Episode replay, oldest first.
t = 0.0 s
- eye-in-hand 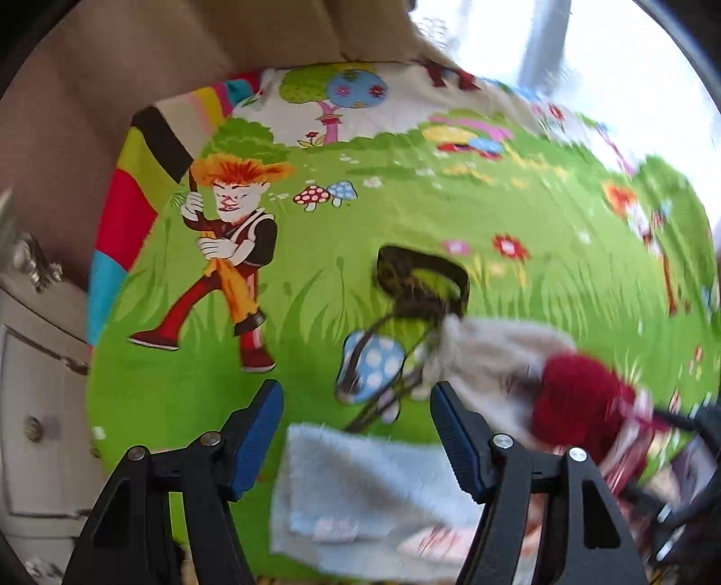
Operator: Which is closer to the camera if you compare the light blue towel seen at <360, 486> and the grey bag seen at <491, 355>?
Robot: light blue towel
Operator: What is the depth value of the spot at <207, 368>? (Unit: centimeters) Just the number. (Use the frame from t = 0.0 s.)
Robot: 18.0
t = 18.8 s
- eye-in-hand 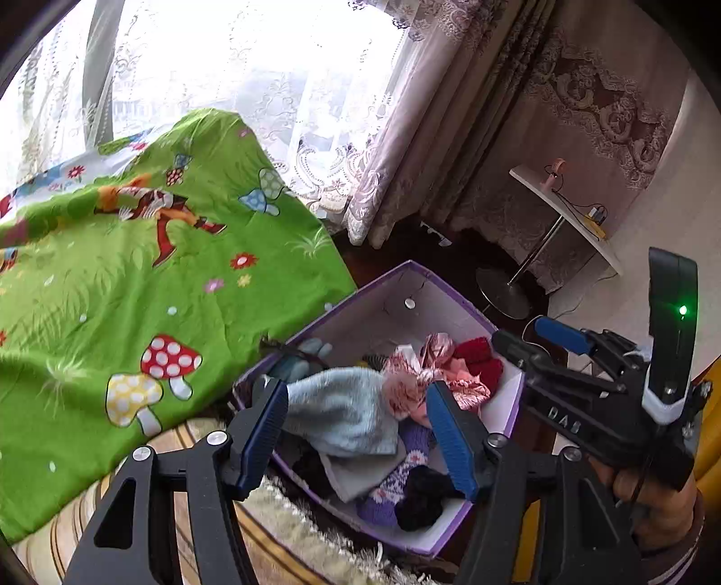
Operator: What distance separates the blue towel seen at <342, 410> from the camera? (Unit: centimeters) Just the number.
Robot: 24.0
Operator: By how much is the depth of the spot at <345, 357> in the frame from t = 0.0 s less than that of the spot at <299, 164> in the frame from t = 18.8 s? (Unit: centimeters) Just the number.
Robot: 71.2
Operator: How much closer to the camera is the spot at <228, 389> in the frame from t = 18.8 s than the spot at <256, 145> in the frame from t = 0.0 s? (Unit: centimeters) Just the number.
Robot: 8.9
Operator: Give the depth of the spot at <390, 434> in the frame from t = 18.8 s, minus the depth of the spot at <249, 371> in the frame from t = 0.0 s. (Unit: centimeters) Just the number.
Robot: 7.6
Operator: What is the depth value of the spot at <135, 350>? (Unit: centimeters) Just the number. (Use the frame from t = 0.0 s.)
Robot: 15.8
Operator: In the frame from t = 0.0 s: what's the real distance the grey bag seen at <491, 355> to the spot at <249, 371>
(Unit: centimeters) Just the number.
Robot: 16.5
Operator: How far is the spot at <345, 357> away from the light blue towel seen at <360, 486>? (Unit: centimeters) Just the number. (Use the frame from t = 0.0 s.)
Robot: 8.6
